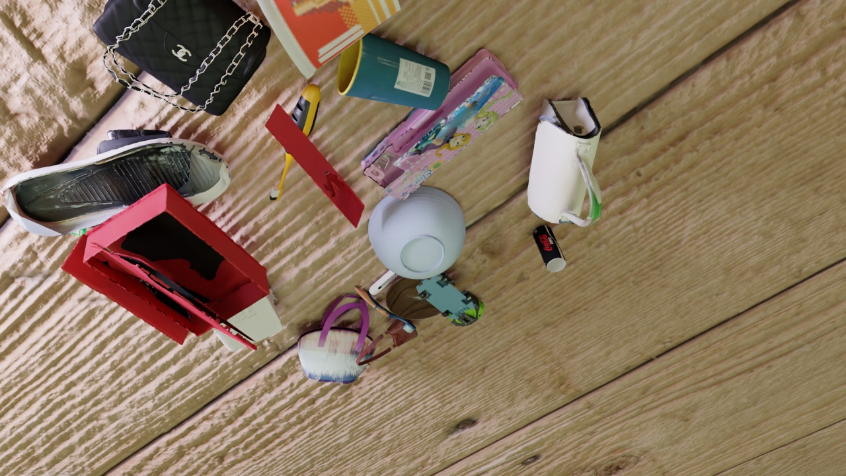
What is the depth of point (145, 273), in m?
0.849
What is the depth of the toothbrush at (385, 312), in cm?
103.5
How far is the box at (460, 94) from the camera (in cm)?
79.7
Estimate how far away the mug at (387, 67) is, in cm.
72.4
